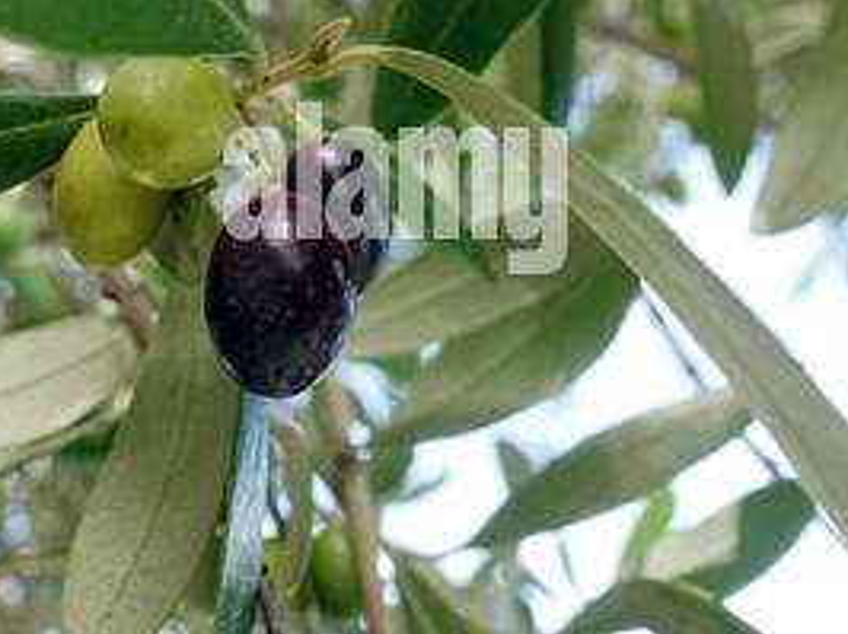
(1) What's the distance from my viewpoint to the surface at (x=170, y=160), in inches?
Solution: 7.6 in
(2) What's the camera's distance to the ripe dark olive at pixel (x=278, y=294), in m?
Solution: 0.196 m
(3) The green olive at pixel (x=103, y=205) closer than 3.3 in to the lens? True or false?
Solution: false
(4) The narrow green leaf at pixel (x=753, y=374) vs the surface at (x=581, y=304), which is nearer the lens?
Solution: the narrow green leaf at pixel (x=753, y=374)
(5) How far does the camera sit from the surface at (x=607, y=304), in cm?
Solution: 25.9 cm
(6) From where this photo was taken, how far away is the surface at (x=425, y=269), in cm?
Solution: 25.8 cm
